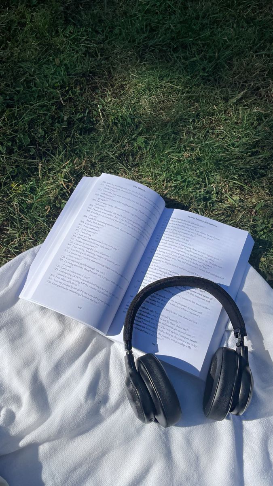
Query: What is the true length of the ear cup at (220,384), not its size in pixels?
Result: 8.5 cm.
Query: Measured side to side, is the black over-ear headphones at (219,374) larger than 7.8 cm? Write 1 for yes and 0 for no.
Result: 1
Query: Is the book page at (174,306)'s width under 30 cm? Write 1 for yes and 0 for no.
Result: 1
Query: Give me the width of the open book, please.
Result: 26.4 cm.
